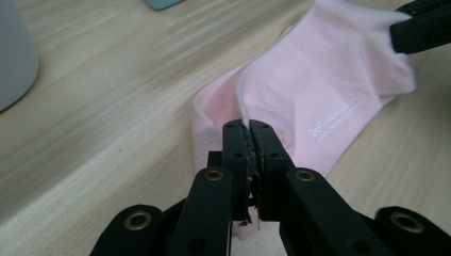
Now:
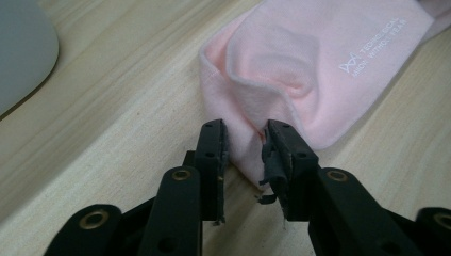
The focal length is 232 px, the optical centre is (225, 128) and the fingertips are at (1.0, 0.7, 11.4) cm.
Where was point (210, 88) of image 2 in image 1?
[202, 138]
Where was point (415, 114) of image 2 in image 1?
[358, 173]
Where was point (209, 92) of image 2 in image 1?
[201, 142]
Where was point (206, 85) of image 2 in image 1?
[199, 135]
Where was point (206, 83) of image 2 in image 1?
[199, 133]
